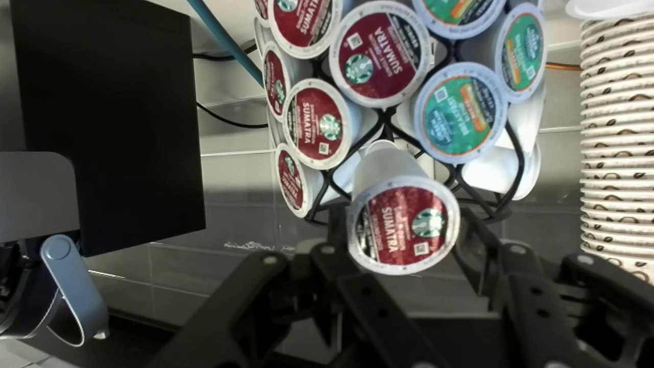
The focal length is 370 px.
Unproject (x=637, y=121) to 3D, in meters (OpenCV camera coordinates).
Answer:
(0.261, -0.054, 0.318)

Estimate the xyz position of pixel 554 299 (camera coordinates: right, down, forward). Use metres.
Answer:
(0.055, 0.028, 0.092)

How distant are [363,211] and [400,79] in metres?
0.074

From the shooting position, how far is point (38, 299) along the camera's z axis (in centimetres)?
41.3

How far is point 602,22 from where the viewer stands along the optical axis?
0.334 meters

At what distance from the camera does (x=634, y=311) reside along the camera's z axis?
97 millimetres

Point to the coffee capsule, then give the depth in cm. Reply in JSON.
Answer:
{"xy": [406, 225], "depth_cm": 16.0}

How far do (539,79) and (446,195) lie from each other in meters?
0.114

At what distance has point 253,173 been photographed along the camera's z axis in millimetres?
743

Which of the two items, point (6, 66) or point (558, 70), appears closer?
point (6, 66)

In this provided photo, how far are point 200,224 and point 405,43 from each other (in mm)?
485

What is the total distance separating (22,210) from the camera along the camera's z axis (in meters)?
0.385

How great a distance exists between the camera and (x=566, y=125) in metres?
0.474

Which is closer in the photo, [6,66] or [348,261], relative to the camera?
[348,261]

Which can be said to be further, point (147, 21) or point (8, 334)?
point (147, 21)

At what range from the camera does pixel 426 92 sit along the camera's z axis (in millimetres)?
185

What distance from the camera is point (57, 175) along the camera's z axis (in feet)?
1.360

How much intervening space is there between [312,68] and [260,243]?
1.916 ft
